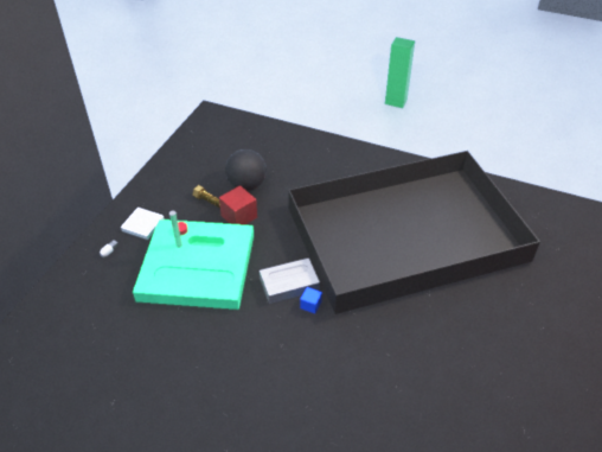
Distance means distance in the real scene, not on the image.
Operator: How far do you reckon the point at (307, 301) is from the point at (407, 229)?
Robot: approximately 21.9 cm
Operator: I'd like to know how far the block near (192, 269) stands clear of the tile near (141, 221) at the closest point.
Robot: approximately 0.6 cm
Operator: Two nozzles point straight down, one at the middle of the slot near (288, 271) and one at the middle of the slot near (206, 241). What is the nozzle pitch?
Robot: approximately 13.4 cm
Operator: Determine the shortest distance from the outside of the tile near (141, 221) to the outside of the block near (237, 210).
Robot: approximately 8.9 cm
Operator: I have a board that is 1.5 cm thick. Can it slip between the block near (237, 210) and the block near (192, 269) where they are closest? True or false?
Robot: false
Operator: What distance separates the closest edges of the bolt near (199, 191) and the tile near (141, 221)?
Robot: approximately 6.1 cm
